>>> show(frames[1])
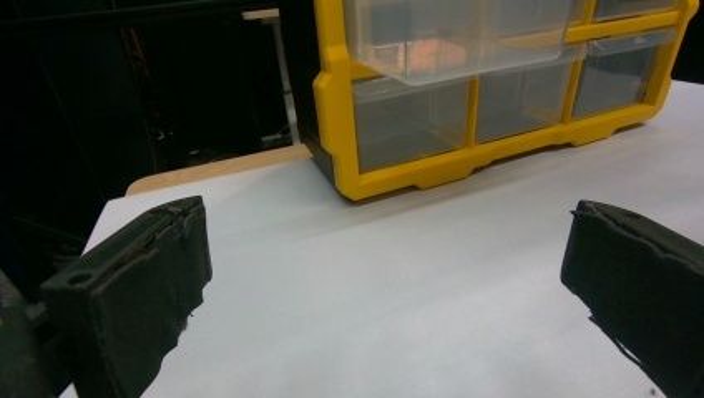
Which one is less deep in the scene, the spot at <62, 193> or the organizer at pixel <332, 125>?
organizer at pixel <332, 125>
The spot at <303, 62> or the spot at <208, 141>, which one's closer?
spot at <303, 62>
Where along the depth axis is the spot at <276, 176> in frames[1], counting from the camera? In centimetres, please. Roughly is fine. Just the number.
39
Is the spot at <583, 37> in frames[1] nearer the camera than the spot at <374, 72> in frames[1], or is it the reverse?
spot at <374, 72> in frames[1]
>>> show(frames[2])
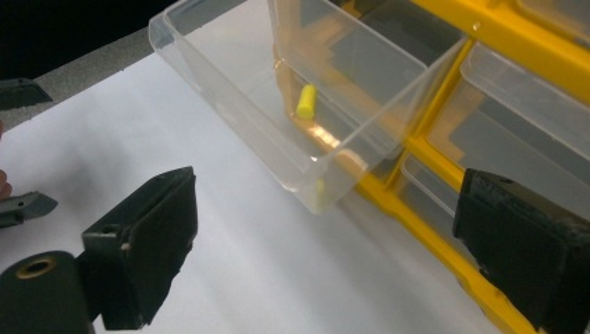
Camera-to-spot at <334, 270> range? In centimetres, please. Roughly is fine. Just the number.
28
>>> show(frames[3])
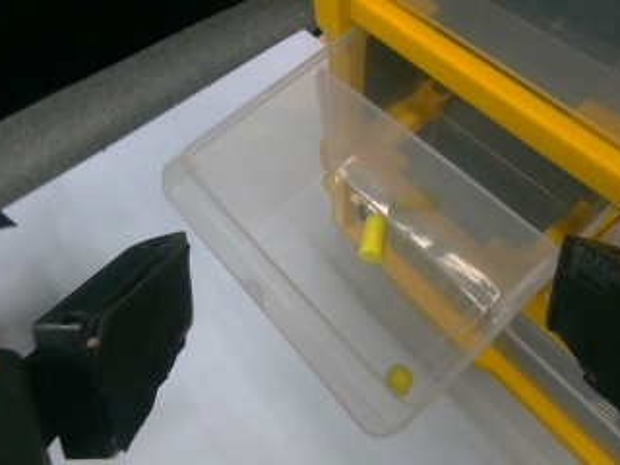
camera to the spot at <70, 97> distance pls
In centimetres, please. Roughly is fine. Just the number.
119
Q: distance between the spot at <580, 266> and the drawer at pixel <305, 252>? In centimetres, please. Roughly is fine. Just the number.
28
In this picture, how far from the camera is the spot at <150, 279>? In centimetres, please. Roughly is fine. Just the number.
8
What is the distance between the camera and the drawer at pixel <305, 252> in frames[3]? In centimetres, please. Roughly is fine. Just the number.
35
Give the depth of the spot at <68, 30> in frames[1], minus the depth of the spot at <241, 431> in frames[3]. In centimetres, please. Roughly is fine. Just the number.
56
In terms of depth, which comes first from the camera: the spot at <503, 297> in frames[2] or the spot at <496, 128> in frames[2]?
spot at <496, 128> in frames[2]
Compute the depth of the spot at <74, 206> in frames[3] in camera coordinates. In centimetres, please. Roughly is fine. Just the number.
39
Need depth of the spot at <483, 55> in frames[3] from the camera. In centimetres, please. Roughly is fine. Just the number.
14
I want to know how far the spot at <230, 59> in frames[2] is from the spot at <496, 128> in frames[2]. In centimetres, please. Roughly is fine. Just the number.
17
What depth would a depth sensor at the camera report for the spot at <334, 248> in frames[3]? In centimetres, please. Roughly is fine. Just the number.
35
